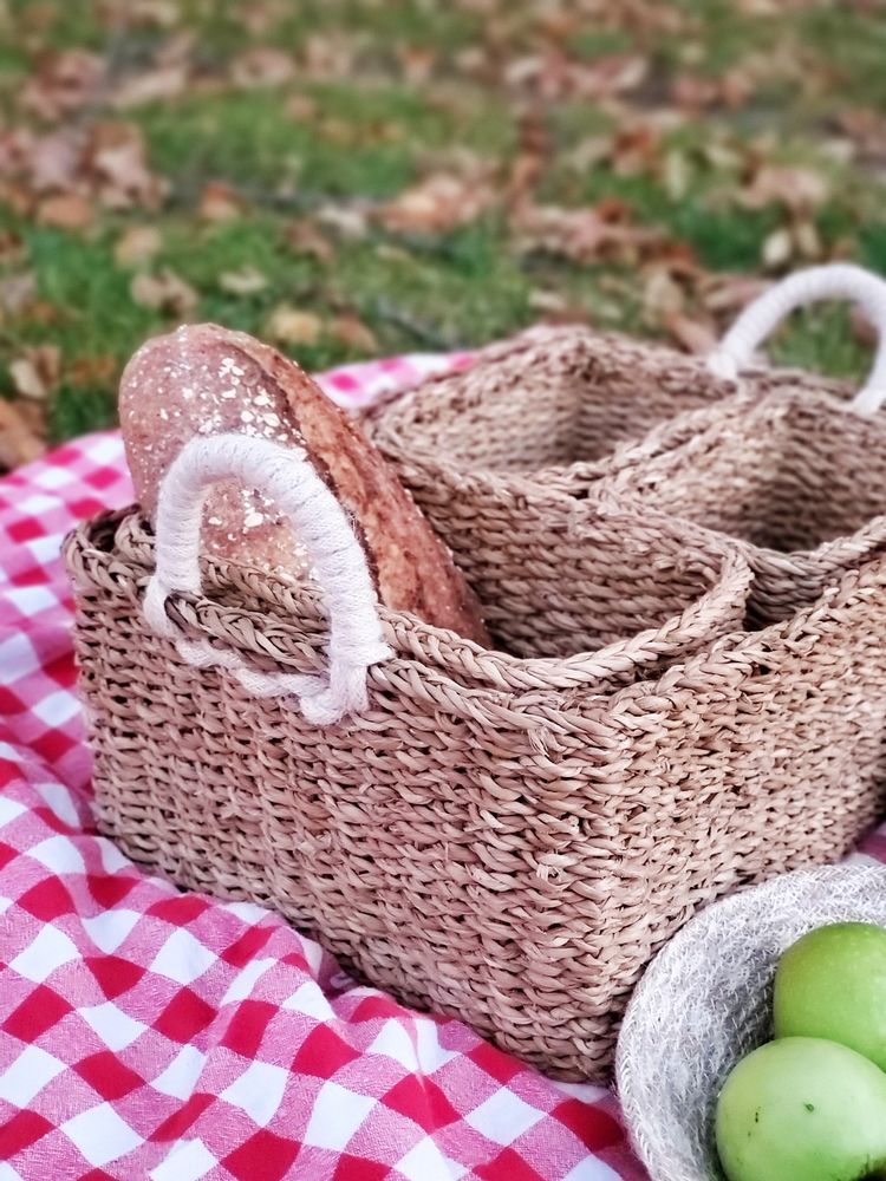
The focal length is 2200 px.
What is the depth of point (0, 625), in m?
1.091
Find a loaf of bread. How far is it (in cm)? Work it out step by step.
Pixel: (293, 419)
Edges: (137, 356), (488, 639)
Size in the image = √((488 - 137)² + (639 - 356)²) = 451 px
Physical size ≈ 19.0 cm
Distance from the camera = focal length · physical size / size in the image = 2200 · 19.0 / 451 = 92.7 cm
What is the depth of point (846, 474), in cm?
105.7
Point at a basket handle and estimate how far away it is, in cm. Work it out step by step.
Pixel: (317, 543)
Edges: (189, 442), (364, 709)
Size in the image = √((364 - 189)² + (709 - 442)²) = 319 px
Physical size ≈ 11.8 cm
Distance from the camera = focal length · physical size / size in the image = 2200 · 11.8 / 319 = 81.4 cm
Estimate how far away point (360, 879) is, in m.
0.867
